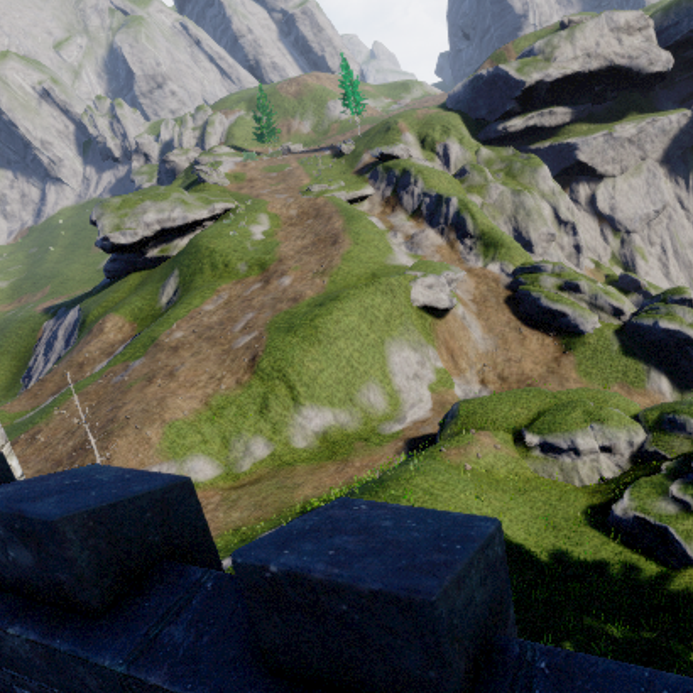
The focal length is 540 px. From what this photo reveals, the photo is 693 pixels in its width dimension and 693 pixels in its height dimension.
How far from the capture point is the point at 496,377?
36.7 m

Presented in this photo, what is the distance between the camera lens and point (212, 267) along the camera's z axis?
46633 millimetres

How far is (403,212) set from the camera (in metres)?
55.0

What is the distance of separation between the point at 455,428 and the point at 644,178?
54.4m

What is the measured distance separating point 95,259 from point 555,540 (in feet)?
253

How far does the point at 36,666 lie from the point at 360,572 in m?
3.36

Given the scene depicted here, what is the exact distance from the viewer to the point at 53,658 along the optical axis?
4.57 meters

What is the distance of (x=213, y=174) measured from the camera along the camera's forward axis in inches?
2585

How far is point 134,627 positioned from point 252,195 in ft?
194

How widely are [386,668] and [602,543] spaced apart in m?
18.9

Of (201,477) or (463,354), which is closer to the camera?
(201,477)

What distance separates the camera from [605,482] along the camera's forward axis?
22.8 meters

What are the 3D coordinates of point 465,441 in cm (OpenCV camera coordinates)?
(537, 422, 2396)

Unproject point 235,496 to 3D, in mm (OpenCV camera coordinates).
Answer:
(-5223, 7149, 27258)

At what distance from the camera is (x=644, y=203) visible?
6218cm

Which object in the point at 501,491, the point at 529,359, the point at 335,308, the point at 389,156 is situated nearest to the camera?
the point at 501,491

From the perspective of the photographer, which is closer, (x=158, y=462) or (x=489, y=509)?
(x=489, y=509)

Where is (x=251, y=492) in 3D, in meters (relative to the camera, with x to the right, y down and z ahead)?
(-4.52, 7.03, 27.35)

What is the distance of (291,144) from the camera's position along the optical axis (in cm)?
7751

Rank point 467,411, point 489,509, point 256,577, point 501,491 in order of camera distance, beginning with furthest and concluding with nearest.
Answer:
point 467,411
point 501,491
point 489,509
point 256,577

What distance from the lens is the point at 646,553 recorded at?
18.3 m

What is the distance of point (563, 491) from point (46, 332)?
58.4 metres
